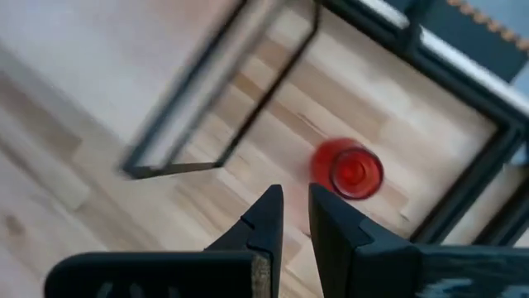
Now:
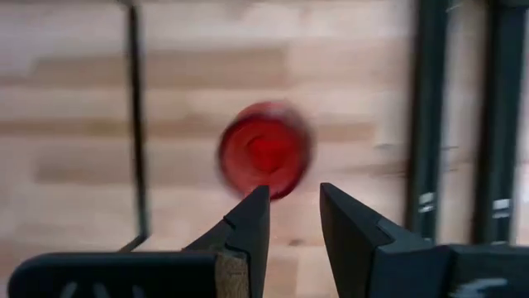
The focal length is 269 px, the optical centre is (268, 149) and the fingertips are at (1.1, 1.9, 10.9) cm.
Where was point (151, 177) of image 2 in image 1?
[252, 133]
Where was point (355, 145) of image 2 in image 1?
[389, 205]
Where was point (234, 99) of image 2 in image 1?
[336, 125]
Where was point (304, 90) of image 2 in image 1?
[381, 150]
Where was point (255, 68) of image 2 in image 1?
[362, 116]
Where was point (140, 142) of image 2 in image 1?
[261, 109]
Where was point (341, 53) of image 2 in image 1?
[418, 144]
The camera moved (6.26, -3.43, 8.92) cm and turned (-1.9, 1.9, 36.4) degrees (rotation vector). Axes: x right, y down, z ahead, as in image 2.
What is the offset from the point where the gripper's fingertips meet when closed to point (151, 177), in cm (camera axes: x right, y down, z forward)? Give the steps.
Same point in image 1: (252, 133)
Lens distortion: small
Corrected for the turn = (252, 133) rotated by (1.9, -1.9, -36.4) degrees = (234, 140)
Disparity in x = 234 - 151 = 83 px
Pixels from centre = 234 - 268 = -34 px
Depth = (focal length · move right - pixels from centre · move ahead) / disparity = (269 · 6.26 - (-34) · 8.92) / 83 = (1683.94 - (-303.28)) / 83 = 1987.22 / 83 = 23.9 cm
Right of the camera = (x - centre x) · depth / focal length = (151 - 268) · 23.9 / 269 = -10.4 cm
Down from the camera = (y - centre y) · depth / focal length = (177 - 149) · 23.9 / 269 = 2.5 cm
Offset = (right, down, depth) - fingertips = (-10.4, 2.5, 23.9) - (1.1, 1.9, 10.9) = (-11.5, 0.6, 13.0) cm
If I closed now, would that point be between the fingertips? no
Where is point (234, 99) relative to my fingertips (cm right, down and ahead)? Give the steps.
Same point in image 1: (336, 125)
Lens distortion: small
Corrected for the turn = (336, 125) rotated by (1.9, -1.9, -36.4) degrees = (297, 84)
Disparity in x = 297 - 234 = 63 px
Pixels from centre = 297 - 268 = 29 px
Depth = (focal length · move right - pixels from centre · move ahead) / disparity = (269 · 6.26 - 29 · 8.92) / 63 = (1683.94 - 258.68) / 63 = 1425.26 / 63 = 22.6 cm
Right of the camera = (x - centre x) · depth / focal length = (234 - 268) · 22.6 / 269 = -2.9 cm
Down from the camera = (y - centre y) · depth / focal length = (99 - 149) · 22.6 / 269 = -4.2 cm
Offset = (right, down, depth) - fingertips = (-2.9, -4.2, 22.6) - (1.1, 1.9, 10.9) = (-4.0, -6.1, 11.7) cm
If I closed now, would that point be between the fingertips? no
